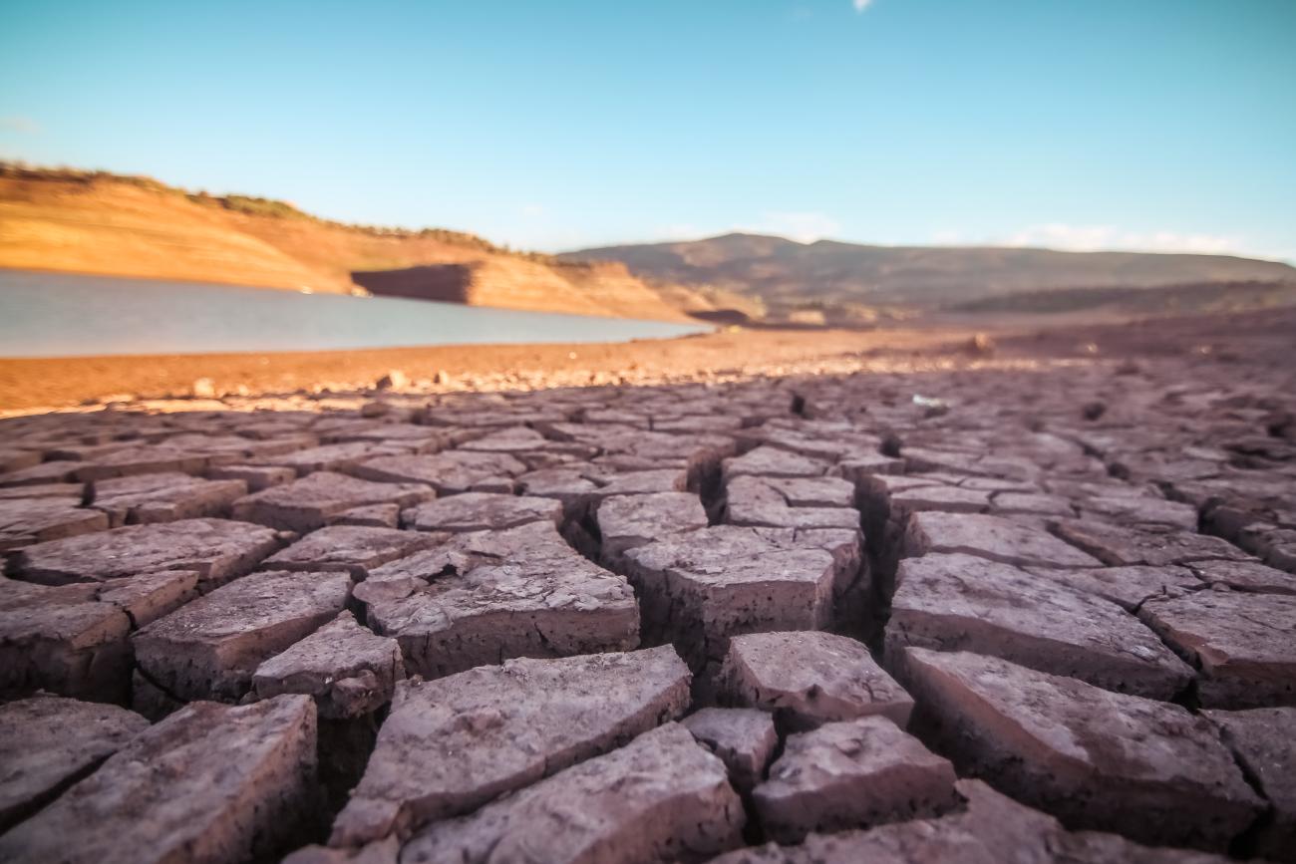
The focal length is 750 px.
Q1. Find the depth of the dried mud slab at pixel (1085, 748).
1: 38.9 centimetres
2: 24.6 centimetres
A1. 1

